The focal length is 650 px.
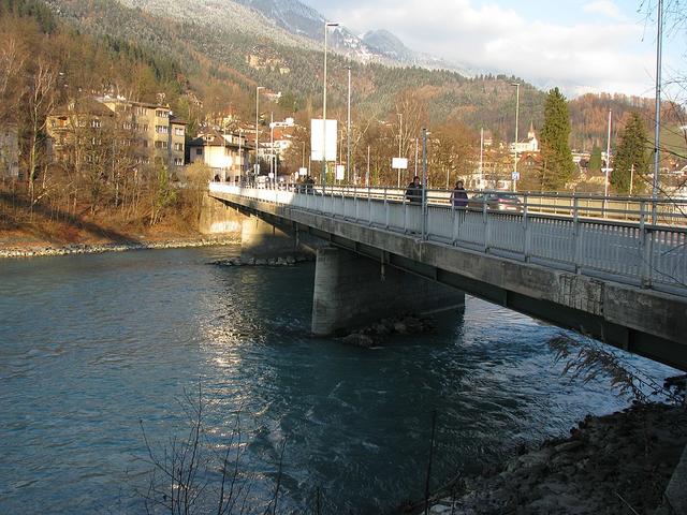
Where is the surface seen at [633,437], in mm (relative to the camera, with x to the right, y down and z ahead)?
(4647, 2878, 10352)

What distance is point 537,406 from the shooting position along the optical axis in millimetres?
15547

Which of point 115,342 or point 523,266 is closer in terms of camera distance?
point 523,266

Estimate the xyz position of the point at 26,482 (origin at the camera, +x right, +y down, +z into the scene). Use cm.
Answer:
(-575, 408, 1173)

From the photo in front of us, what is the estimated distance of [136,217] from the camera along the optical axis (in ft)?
197

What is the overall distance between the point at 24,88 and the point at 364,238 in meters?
46.5

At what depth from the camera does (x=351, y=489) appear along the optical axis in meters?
11.5

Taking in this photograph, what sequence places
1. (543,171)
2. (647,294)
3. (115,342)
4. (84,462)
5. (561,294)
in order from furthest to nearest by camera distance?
(543,171) > (115,342) > (84,462) > (561,294) > (647,294)

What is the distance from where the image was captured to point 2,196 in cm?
5216

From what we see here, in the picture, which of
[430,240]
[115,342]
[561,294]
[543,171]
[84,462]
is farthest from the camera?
[543,171]

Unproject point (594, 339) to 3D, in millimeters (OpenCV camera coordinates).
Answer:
(3954, 1295, 10203)

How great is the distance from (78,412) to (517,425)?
33.1 feet

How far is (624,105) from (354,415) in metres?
8.94

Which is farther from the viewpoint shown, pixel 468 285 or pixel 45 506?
pixel 468 285

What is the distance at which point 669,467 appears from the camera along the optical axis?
8625 millimetres

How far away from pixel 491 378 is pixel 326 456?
675 cm

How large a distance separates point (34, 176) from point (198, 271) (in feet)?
80.9

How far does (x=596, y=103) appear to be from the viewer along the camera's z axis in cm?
6950

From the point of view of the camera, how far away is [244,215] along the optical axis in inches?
2318

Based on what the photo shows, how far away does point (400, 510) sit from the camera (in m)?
10.4

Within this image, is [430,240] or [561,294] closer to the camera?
[561,294]

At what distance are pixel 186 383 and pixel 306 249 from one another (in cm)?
3067

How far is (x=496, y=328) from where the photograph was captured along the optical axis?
24750mm
